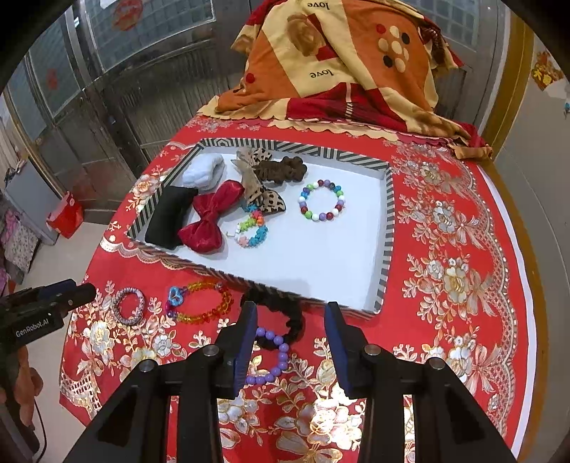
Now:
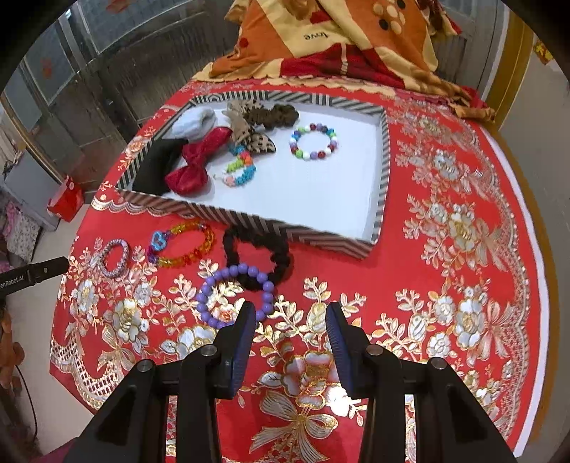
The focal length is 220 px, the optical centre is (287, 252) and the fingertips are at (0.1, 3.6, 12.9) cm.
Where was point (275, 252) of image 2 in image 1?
[290, 319]
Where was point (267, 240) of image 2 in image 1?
[282, 306]
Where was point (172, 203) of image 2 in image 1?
[189, 264]
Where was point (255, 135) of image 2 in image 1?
[266, 192]
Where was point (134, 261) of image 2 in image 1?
[150, 312]
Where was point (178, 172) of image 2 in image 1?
[191, 227]
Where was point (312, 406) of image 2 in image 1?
[320, 443]
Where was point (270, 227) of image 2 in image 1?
[285, 295]
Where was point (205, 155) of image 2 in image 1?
[218, 211]
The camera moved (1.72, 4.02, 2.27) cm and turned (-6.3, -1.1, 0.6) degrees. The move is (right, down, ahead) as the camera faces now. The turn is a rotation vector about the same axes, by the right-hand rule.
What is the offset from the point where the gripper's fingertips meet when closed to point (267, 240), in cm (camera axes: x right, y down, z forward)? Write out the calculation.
Match in image 1: (282, 306)
Lens distortion: small
Corrected for the turn = (282, 306) rotated by (6.3, 1.1, -0.6) degrees = (287, 281)
Parallax in y = 281 - 240 = 41 px
Pixels from centre = 281 - 252 = 29 px
Depth = (focal length × move down - pixels from centre × move ahead) / parallax = (220 × 4.02 - 29 × 2.27) / 41 = (884.4 - 65.83) / 41 = 818.57 / 41 = 20.0 cm
Right of the camera = (x - centre x) × depth / focal length = (267 - 287) × 20.0 / 220 = -1.8 cm
Down from the camera = (y - centre y) × depth / focal length = (240 - 252) × 20.0 / 220 = -1.1 cm
Offset = (right, down, depth) - fingertips = (-1.8, -1.1, 20.0) - (0.1, 3.6, 12.9) = (-1.9, -4.7, 7.1) cm
Between the fingers? no
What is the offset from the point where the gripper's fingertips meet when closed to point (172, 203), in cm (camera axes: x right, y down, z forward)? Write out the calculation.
Match in image 1: (189, 264)
Lens distortion: too large to triangulate
Depth ≈ 20.2 cm
Right of the camera ≈ -11.9 cm
Down from the camera ≈ -5.1 cm
Offset = (right, down, depth) - fingertips = (-11.9, -5.1, 20.2) - (0.1, 3.6, 12.9) = (-12.0, -8.7, 7.3) cm
Between the fingers? no
